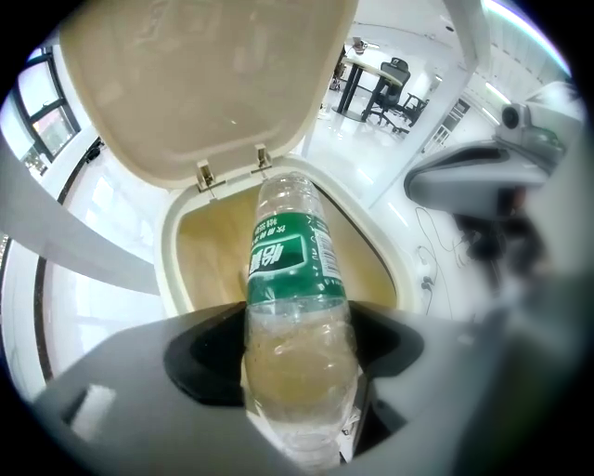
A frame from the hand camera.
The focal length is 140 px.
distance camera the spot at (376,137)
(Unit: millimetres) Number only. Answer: 1310
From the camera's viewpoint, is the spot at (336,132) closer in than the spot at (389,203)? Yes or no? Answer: No
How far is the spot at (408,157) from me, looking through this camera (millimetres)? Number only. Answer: 305
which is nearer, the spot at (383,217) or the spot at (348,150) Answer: spot at (383,217)
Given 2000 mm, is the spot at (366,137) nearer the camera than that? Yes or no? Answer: Yes
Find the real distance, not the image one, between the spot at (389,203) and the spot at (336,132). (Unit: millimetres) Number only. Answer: 907
